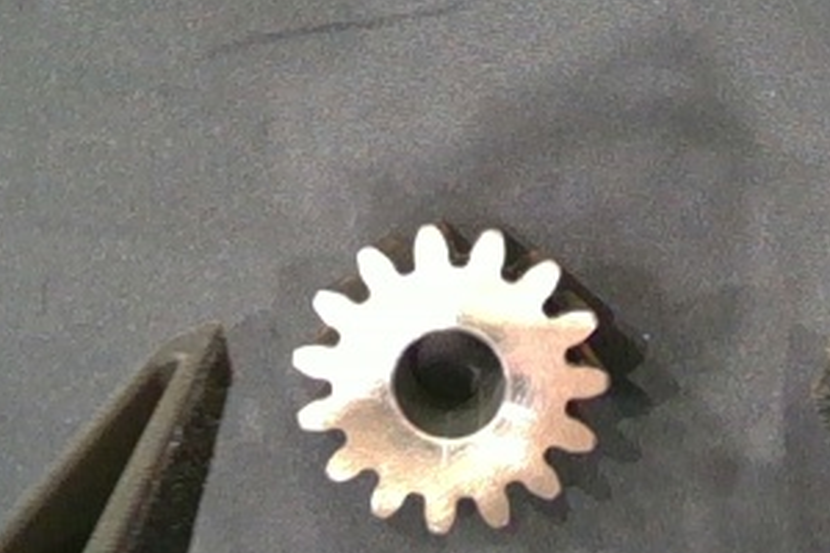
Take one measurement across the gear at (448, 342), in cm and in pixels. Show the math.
True span ≈ 3.6 cm
Endpoints: (438, 226), (462, 496)
Span in the image = √((462 − 438)² + (496 − 226)²) = 271 px
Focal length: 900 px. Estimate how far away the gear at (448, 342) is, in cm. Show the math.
Distance = focal length × true span ÷ span in the image = 900 × 3.6 ÷ 271 = 12.0 cm
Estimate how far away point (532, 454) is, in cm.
12.1
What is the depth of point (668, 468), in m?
0.147
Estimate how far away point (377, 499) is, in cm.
12.3
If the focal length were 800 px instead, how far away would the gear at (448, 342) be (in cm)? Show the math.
Distance = focal length × true span ÷ span in the image = 800 × 3.6 ÷ 271 = 10.6 cm
